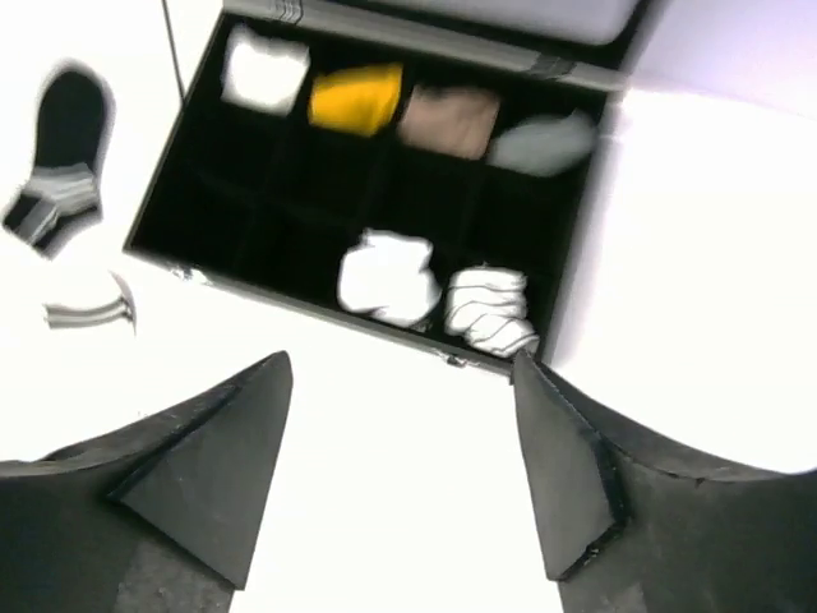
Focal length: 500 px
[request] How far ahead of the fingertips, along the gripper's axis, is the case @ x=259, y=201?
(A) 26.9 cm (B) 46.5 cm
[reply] (A)
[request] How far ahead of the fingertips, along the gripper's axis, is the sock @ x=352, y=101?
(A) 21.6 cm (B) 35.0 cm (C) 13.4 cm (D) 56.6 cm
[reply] (B)
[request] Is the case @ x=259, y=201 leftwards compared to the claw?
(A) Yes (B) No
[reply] (A)
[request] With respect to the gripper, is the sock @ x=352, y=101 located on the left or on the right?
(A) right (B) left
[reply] (B)
